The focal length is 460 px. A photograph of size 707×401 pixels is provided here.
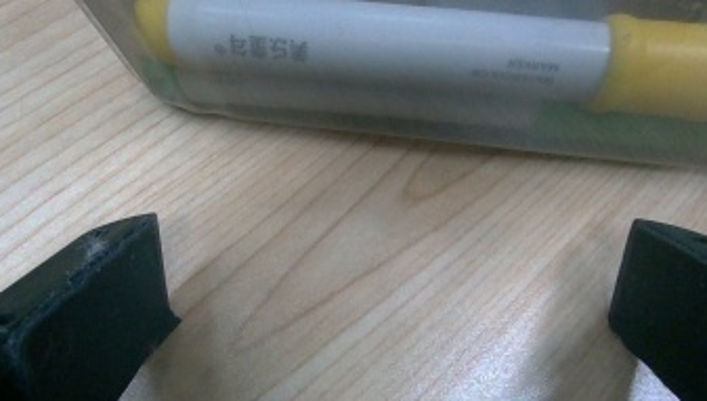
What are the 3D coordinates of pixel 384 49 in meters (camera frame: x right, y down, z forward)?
(0.006, -0.028, 0.087)

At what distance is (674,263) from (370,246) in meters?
0.057

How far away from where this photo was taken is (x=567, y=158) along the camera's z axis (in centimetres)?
11.6

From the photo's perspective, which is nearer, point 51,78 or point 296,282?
point 296,282

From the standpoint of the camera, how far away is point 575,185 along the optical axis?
11.3 centimetres

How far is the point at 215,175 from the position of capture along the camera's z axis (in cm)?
11.1

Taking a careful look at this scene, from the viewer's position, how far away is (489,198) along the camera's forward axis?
11.1 centimetres

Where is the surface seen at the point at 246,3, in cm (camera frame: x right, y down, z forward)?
(-2.0, -3.7, 8.7)

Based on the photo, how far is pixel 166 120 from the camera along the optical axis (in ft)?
0.387

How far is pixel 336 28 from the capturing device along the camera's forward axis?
0.087 m

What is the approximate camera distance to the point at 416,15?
0.279 feet

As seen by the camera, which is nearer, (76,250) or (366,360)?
(76,250)

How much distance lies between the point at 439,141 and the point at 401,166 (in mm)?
12

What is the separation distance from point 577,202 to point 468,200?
2.7 centimetres

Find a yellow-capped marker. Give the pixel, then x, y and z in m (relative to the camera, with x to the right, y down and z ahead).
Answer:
(395, 45), at (0.008, -0.029, 0.087)

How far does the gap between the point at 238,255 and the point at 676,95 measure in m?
0.095

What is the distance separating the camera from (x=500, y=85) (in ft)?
0.296

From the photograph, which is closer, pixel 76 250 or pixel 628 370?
pixel 76 250
